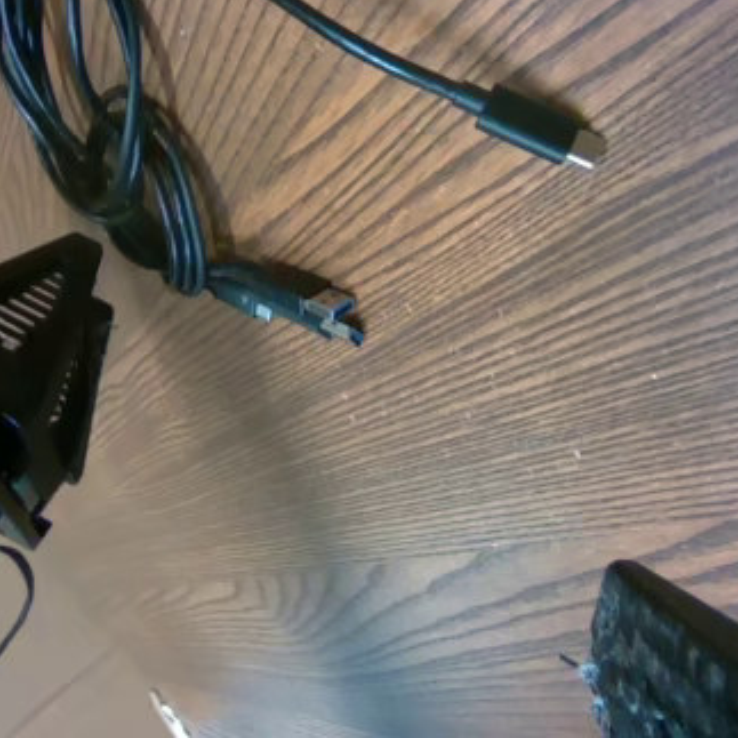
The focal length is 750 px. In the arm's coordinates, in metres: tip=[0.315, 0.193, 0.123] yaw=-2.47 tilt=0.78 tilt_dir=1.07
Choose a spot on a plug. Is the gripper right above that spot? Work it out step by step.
Plug: at (273, 291)
Where the gripper would land: (675, 197)
Gap right in the image ≈ -0.122 m
Gap up in the image ≈ -0.089 m
Image right, in the arm's axes = (cos(yaw), sin(yaw)) = (cos(-2.47), sin(-2.47)) = (-0.783, -0.622)
Image up, in the arm's axes = (-sin(yaw), cos(yaw)) = (0.622, -0.783)
Move = gap right * image right + gap up * image up = -0.122 * (-0.783, -0.622) + (-0.089) * (0.622, -0.783) = (0.040, 0.146) m
New position = tip + move = (0.315, 0.193) + (0.040, 0.146) = (0.355, 0.339) m
Length of the move = sqrt(0.040^2 + 0.146^2) = 0.151 m
Lined up (within 0.02 m)? 0.151 >= 0.02, so no
